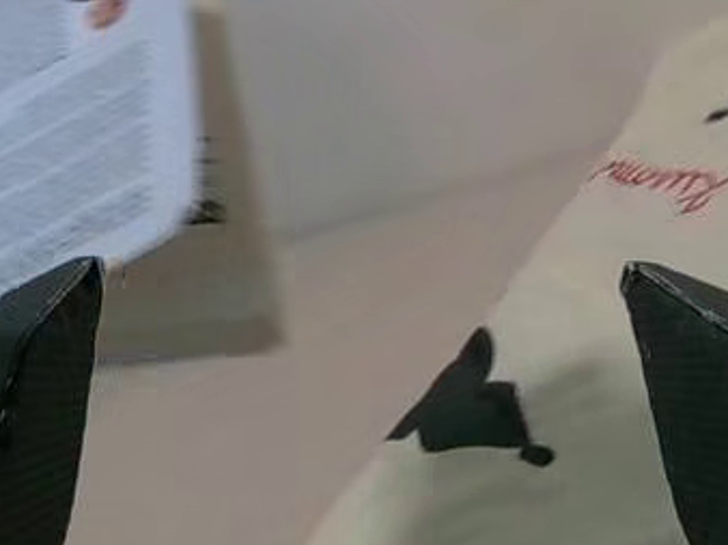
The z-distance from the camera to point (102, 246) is 25.9cm.
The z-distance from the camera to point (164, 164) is 26.4cm.
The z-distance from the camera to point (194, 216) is 25.4cm.
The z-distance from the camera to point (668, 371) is 10.8cm.
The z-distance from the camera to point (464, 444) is 57.1cm.
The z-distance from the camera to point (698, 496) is 10.0cm.
